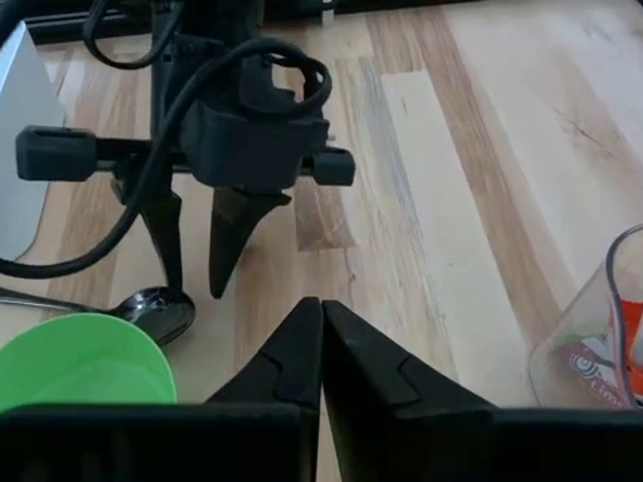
Q: Which is farther out, point (215, 121) or point (83, 46)?
A: point (83, 46)
Q: What is the depth value of point (36, 233)?
A: 31.6cm
Q: Need depth of point (210, 192) from the camera.
A: 33.8cm
Q: 40cm — is point (598, 315) closer than that to the camera? Return a boolean.
A: true
Q: Depth to point (6, 249), please.
A: 29.0cm
Q: How far are point (6, 249) and point (6, 147) from each other?
A: 7.2cm
